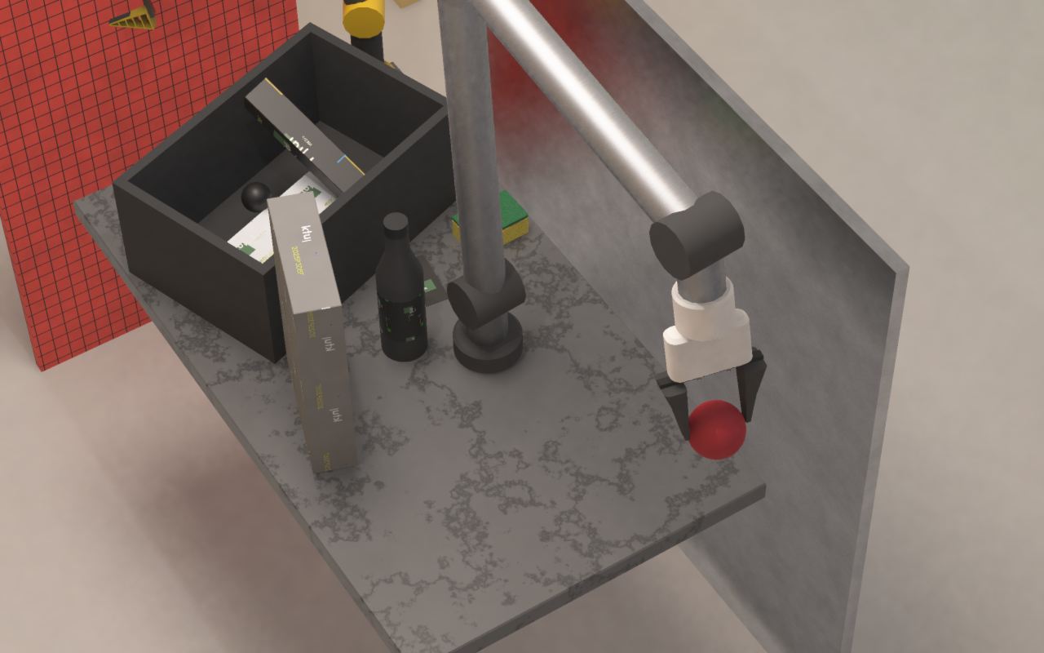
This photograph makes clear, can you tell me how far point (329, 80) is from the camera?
11.348 ft

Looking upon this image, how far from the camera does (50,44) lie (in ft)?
12.093

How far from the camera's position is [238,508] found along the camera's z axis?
155.65 inches

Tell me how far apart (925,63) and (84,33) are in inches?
64.14

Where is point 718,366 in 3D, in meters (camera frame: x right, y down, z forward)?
(0.213, 0.043, 2.746)

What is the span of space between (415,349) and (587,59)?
0.487 metres

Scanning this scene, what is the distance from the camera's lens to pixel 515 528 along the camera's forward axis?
3.079 m

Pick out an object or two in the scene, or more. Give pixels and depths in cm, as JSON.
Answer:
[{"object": "box", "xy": [313, 330], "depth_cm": 294.0}]

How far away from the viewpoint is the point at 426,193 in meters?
3.364

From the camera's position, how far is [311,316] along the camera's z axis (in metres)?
2.920

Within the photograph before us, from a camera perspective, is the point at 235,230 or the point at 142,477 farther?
the point at 142,477

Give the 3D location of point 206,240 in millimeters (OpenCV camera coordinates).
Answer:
(-393, -107, 3165)

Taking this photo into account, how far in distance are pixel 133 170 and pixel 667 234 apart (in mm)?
904

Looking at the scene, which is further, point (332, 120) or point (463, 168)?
point (332, 120)

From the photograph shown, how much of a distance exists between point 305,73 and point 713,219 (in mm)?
989

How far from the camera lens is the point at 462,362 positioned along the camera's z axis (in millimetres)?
3241

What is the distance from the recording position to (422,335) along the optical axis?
323.6 cm

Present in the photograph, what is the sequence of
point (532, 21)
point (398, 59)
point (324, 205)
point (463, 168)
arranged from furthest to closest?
point (398, 59)
point (324, 205)
point (463, 168)
point (532, 21)
